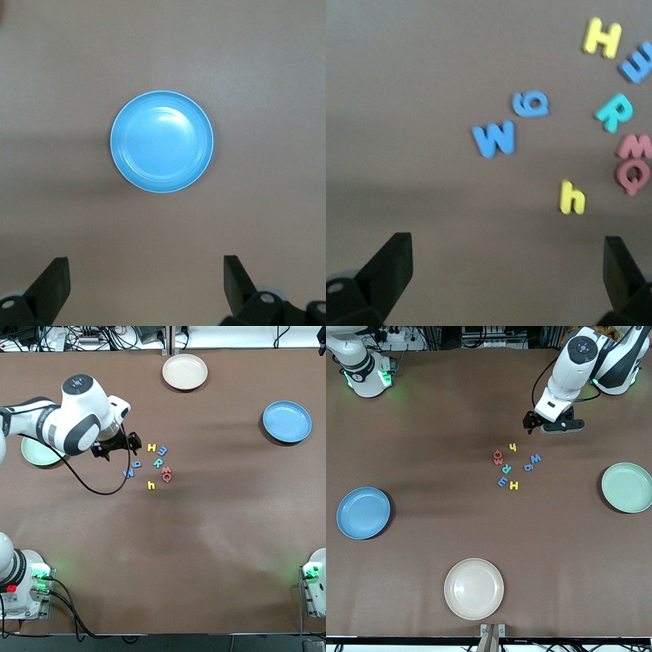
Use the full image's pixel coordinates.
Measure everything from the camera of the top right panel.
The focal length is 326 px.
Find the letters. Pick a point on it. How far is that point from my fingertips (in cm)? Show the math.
Where the fingertips would meet: at (508, 250), depth ~ 16.4 cm
Letters: at (572, 196), depth ~ 33.1 cm
Ahead = object depth - fingertip depth = 33.1 - 16.4 = 16.7 cm
Right of the fingertips ~ 5.5 cm
Down from the fingertips ~ 0.7 cm
Straight-line distance = sqrt(ahead**2 + right**2 + down**2) = sqrt(16.7**2 + 5.5**2 + 0.7**2) = 17.6 cm
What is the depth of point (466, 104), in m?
0.311
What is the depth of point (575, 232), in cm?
34.6
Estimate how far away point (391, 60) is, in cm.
29.6
